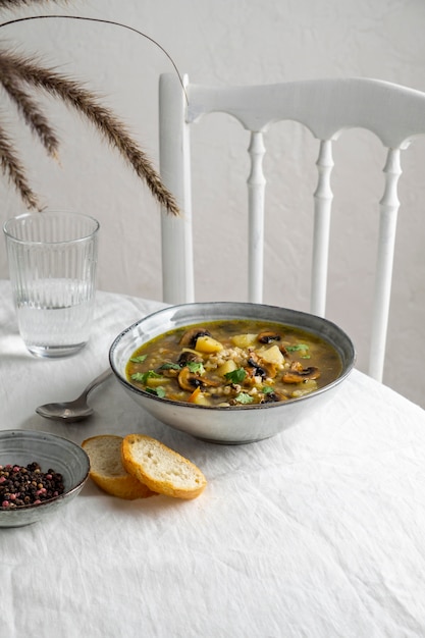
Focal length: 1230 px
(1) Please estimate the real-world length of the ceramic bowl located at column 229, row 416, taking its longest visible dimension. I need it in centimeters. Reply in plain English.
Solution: The overall length of the ceramic bowl located at column 229, row 416 works out to 18.6 centimetres.
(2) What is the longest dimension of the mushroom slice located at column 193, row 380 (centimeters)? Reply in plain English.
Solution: The longest measurement of the mushroom slice located at column 193, row 380 is around 3.2 centimetres.
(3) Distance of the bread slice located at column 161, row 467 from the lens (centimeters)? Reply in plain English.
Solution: The bread slice located at column 161, row 467 appears at a camera distance of 95.3 centimetres.
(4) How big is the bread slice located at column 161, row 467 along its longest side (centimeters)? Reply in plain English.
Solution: The actual length of the bread slice located at column 161, row 467 is close to 7.1 centimetres.
